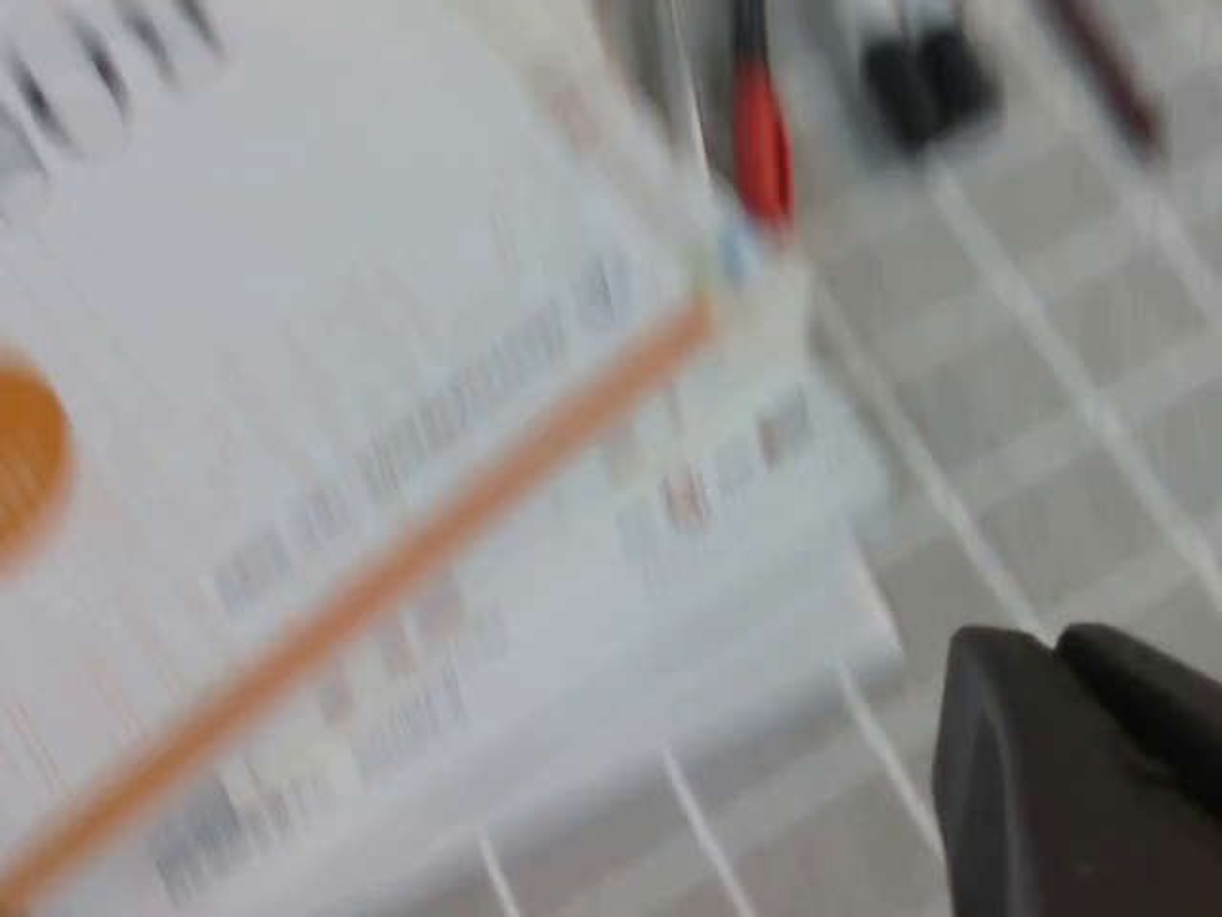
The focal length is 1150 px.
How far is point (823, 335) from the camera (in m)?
0.323
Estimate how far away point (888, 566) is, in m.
0.297
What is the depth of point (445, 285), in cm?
27.5
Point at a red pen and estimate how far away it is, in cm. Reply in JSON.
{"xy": [760, 134], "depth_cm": 32.7}
